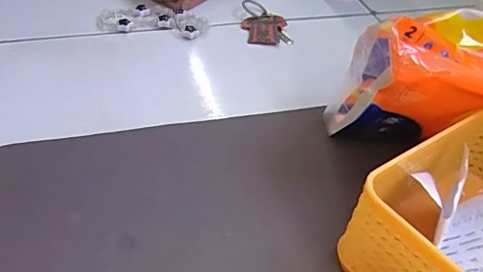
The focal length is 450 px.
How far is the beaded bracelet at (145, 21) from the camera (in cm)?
44.9
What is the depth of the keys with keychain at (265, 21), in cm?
45.1
